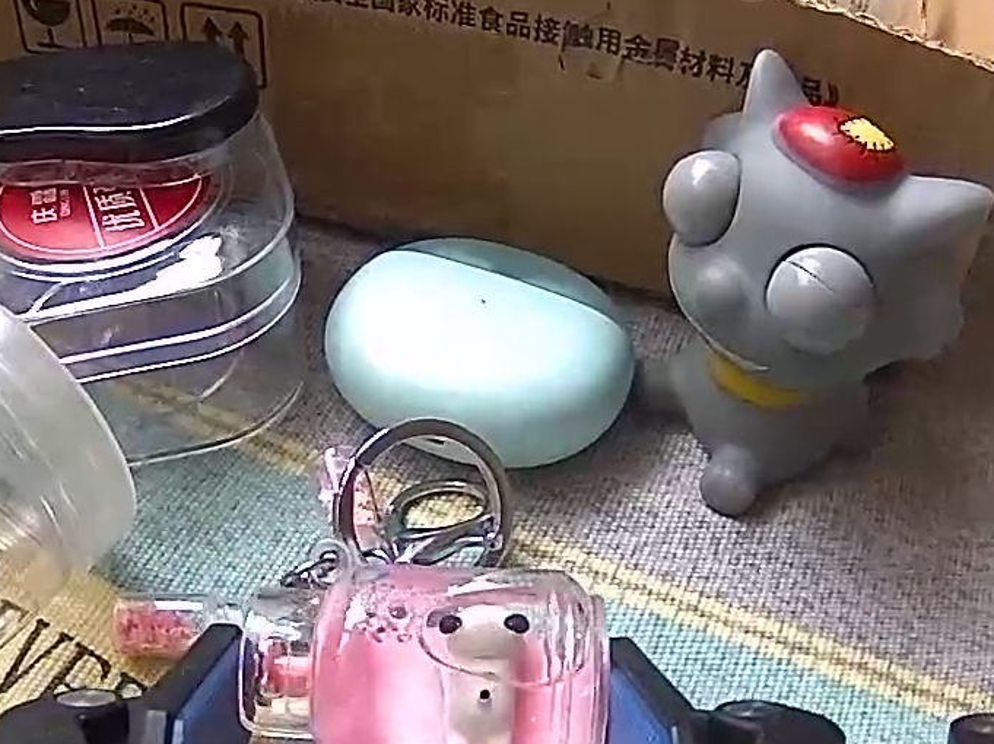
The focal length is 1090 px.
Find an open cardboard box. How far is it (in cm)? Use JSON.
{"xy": [461, 18], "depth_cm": 20.4}
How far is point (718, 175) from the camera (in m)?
0.176
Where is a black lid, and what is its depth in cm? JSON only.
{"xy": [76, 107], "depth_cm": 19.9}
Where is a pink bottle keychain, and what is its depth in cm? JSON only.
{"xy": [447, 682], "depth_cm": 12.7}
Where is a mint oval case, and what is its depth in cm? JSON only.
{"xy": [476, 353], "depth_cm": 19.8}
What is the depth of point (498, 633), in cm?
12.8
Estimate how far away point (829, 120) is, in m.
0.166
